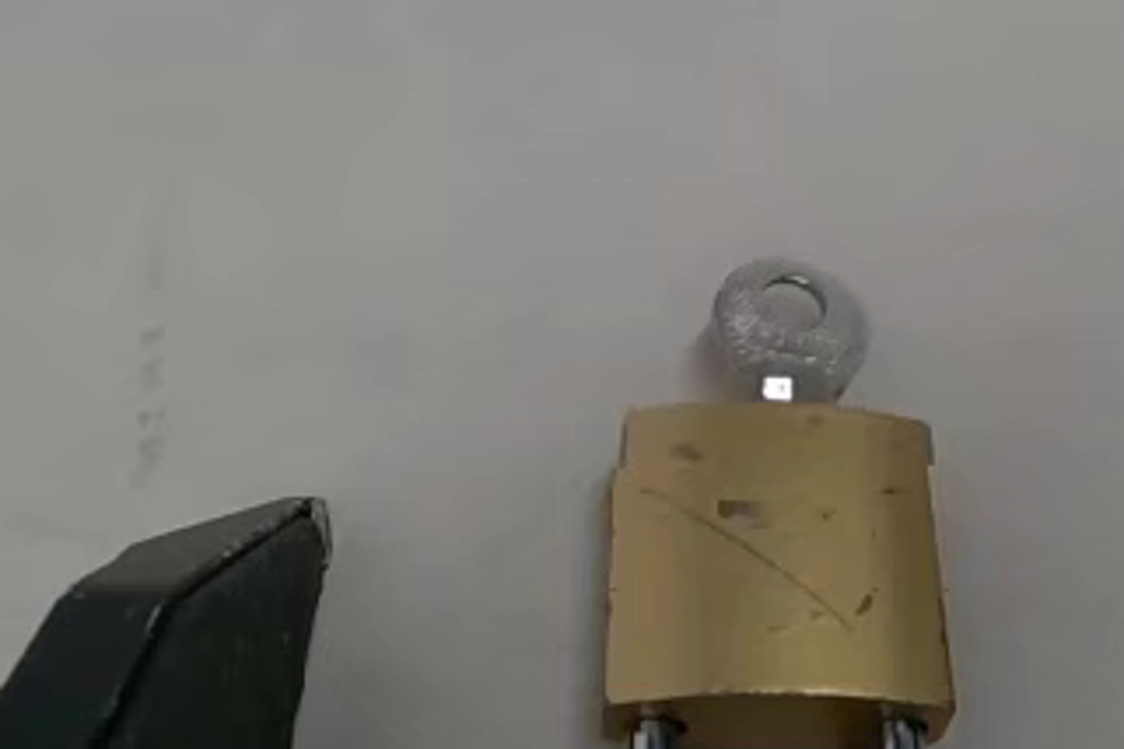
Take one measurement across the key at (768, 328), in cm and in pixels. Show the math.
Real size: about 1.2 cm
Endpoints: (713, 324), (863, 336)
Size in pixels = sqrt((863 - 713)^2 + (336 - 324)^2) = 150 px
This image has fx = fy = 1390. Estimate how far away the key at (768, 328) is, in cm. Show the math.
Distance from the camera = focal length * real size / size in pixels = 1390 * 1.2 / 150 = 11.1 cm
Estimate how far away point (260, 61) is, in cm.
13.2
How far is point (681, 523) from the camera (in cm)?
9.7
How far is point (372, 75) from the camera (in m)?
0.13
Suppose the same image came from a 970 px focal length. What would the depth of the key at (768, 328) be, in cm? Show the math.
Distance from the camera = focal length * real size / size in pixels = 970 * 1.2 / 150 = 7.8 cm
